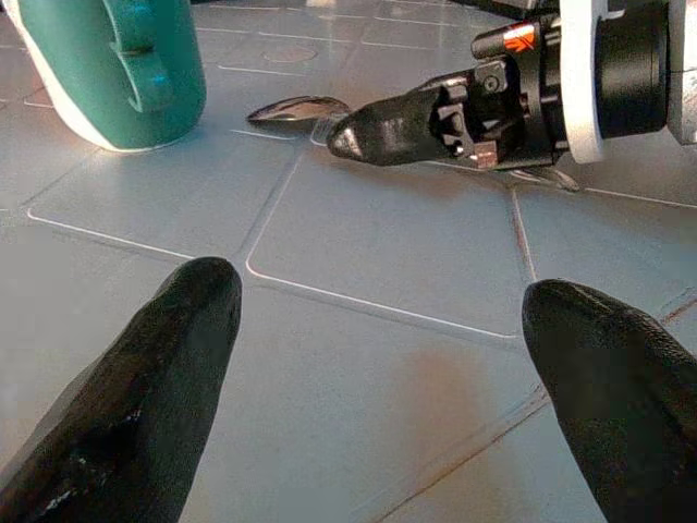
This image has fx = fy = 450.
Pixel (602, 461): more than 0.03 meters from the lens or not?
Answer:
yes
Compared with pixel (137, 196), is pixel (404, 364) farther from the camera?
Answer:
no
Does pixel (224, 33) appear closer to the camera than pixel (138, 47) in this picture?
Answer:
no
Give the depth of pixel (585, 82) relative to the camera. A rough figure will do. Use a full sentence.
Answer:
Pixel (585, 82) has a depth from the camera of 0.15 meters.
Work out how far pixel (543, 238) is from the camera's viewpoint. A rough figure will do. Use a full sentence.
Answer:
Looking through the camera, pixel (543, 238) is about 0.18 meters away.
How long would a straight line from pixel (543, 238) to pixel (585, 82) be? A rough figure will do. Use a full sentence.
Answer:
The actual distance between pixel (543, 238) and pixel (585, 82) is close to 0.06 meters.
